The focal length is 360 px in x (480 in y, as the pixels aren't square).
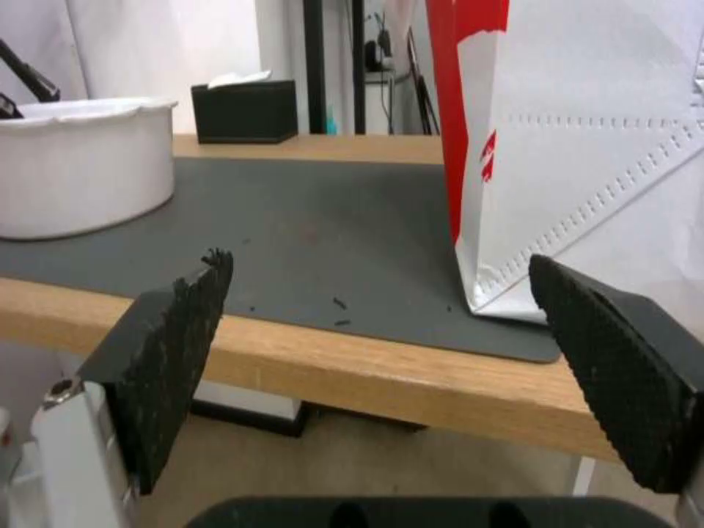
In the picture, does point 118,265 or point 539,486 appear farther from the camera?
point 539,486

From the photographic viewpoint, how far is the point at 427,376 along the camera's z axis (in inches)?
8.28

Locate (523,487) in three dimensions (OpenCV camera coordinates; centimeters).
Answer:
(51.7, 50.1, 108.6)

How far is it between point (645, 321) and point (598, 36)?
0.152 metres

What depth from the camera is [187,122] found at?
95.6 centimetres

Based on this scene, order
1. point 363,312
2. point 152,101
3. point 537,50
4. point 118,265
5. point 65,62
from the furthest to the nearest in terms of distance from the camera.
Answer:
point 65,62 → point 152,101 → point 118,265 → point 363,312 → point 537,50

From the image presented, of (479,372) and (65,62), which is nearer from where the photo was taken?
(479,372)

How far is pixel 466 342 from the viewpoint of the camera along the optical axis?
0.754 feet

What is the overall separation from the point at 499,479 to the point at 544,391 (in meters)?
1.083

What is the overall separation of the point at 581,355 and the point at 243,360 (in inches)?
7.83

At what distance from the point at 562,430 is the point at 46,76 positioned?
4.445 feet

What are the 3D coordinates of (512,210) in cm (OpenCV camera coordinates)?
(9.8, -2.7, 22.0)

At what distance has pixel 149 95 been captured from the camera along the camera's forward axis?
3.154 ft

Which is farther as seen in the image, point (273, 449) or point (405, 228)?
point (273, 449)

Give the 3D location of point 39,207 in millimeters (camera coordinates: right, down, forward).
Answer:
(-328, -48, 369)

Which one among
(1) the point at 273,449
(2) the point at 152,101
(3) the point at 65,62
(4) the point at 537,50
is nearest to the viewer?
(4) the point at 537,50

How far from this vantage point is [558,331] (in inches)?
4.46

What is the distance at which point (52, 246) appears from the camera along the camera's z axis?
0.382 meters

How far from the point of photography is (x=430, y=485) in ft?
3.611

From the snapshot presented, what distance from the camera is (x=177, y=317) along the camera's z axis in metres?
0.096

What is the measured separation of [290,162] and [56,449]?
0.579 meters

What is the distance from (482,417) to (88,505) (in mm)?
187

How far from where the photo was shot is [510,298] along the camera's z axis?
0.231 metres
